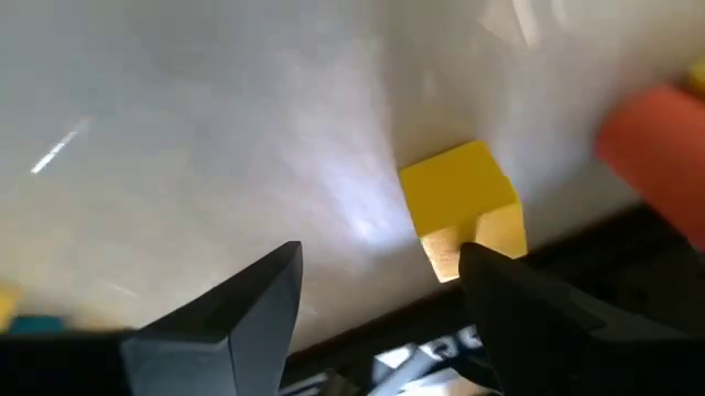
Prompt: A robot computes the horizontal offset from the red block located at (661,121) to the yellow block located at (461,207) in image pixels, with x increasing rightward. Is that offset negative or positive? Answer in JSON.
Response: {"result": "negative"}

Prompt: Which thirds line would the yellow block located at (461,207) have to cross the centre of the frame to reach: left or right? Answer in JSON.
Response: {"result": "left"}

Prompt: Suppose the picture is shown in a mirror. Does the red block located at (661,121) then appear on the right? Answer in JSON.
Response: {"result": "no"}

